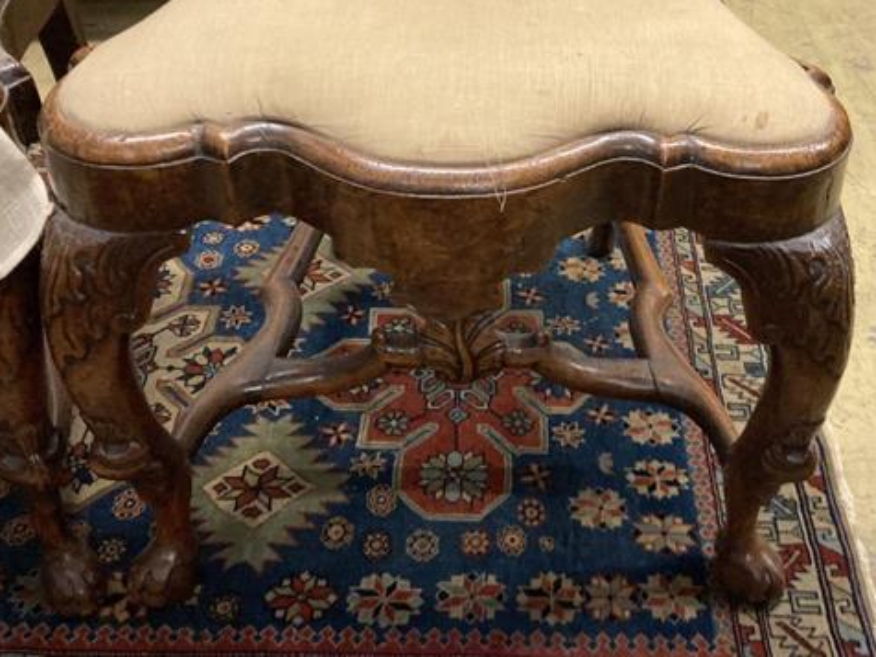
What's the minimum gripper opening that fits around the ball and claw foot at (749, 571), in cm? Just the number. 6.7
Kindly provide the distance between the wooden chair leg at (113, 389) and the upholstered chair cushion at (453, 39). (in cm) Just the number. 37.4
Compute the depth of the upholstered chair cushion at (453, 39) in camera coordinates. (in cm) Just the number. 108.8
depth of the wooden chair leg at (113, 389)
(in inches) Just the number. 45.5
